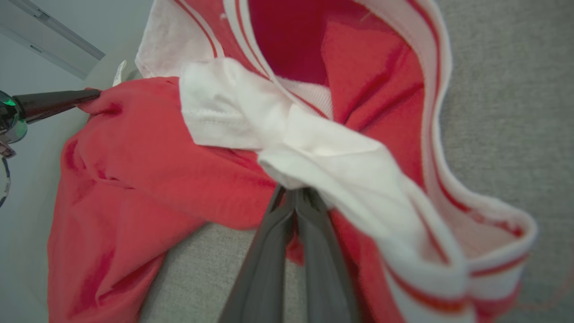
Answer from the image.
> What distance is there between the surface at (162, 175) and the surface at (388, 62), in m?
0.120
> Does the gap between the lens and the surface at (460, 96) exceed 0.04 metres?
yes
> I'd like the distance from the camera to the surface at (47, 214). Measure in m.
0.269
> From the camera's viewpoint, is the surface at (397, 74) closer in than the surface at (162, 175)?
yes
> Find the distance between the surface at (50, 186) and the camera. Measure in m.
0.298
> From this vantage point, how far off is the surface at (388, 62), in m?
0.090
